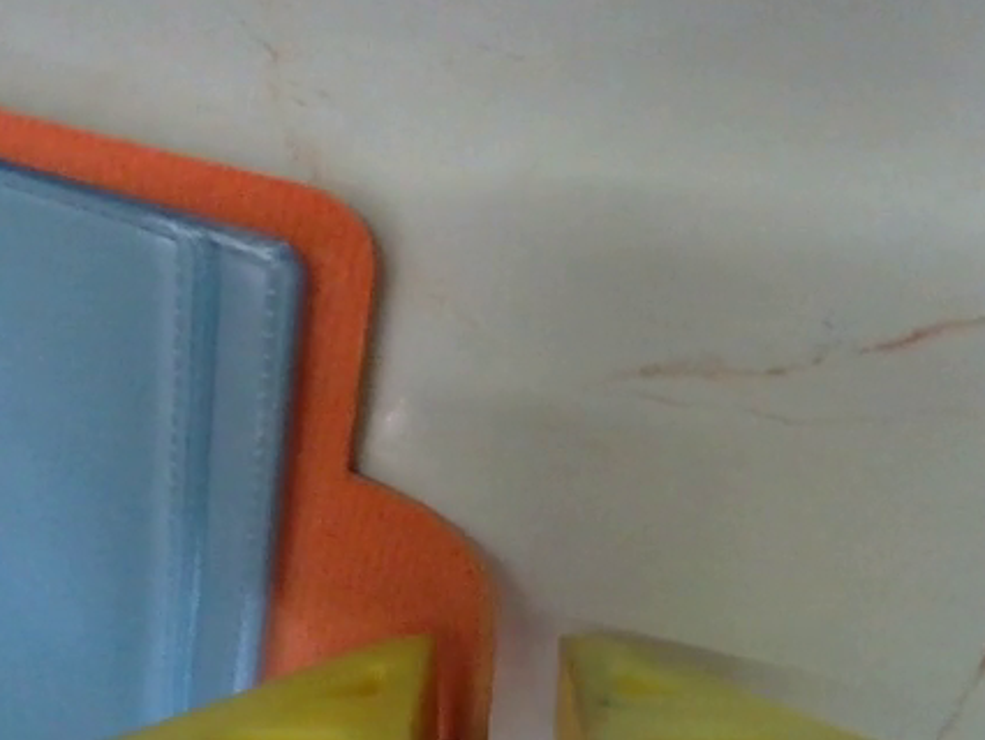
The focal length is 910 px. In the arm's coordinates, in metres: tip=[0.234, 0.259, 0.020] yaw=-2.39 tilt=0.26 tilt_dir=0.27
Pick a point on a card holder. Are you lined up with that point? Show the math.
Card holder: at (21, 373)
Going straight down, the gripper lands at: (501, 679)
Offset right in the image ≈ -0.051 m
Offset up in the image ≈ 0.030 m
Image right, in the arm's axes = (cos(yaw), sin(yaw)) = (cos(-2.39), sin(-2.39)) = (-0.731, -0.683)
Image up, in the arm's axes = (-sin(yaw), cos(yaw)) = (0.683, -0.731)
Move = offset right · image right + offset up · image up = -0.051 · (-0.731, -0.683) + 0.030 · (0.683, -0.731) = (0.058, 0.013) m
New position = tip + move = (0.234, 0.259) + (0.058, 0.013) = (0.292, 0.272) m
Distance to move = √(0.058² + 0.013²) = 0.059 m
Lined up (within 0.02 m)? 0.059 ≥ 0.02, so no
